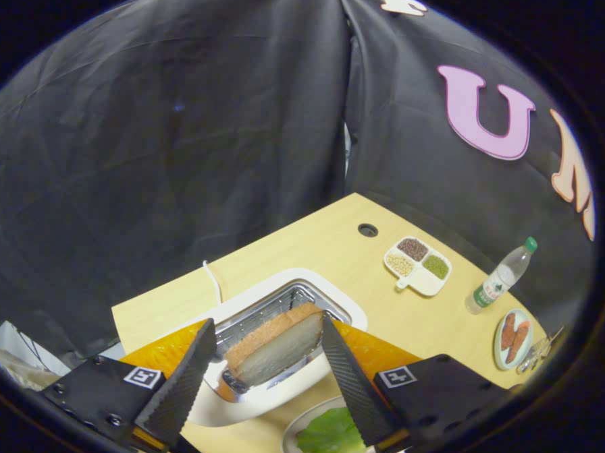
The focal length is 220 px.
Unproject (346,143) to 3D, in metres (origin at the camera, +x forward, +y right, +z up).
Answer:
(0.715, 0.160, 0.334)

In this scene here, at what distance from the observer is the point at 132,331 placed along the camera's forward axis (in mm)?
269

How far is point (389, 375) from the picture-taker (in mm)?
62

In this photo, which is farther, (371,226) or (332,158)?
(332,158)

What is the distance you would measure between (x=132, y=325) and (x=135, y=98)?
1.901 feet

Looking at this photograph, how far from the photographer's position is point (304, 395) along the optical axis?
234 mm

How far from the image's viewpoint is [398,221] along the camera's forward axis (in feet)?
1.968

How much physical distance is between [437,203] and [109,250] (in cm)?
103.2

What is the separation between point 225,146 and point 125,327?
56.8cm

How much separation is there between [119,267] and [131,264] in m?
0.048

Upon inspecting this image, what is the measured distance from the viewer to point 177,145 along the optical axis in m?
0.471

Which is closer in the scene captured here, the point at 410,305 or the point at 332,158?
the point at 410,305

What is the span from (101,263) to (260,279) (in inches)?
22.16

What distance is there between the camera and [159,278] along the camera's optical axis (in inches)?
26.06

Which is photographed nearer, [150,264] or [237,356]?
[237,356]

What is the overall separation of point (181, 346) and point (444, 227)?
29.32 inches

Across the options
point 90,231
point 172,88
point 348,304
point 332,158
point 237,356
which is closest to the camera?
point 237,356

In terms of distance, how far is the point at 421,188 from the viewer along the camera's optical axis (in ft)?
2.028

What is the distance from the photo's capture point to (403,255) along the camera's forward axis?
0.465 metres

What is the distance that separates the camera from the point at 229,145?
562 mm

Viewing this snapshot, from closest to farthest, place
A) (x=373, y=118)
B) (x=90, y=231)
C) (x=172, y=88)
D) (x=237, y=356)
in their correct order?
1. (x=237, y=356)
2. (x=172, y=88)
3. (x=90, y=231)
4. (x=373, y=118)

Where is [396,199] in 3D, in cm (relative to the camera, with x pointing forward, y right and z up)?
(70.2, 32.1, 10.6)

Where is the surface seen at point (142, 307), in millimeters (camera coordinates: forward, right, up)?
(321, -308, -180)
